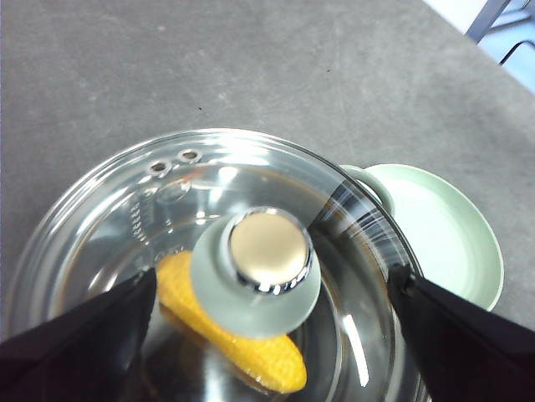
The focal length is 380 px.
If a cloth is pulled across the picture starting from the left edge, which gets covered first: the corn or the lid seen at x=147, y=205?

the lid

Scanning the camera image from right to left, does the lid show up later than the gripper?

yes

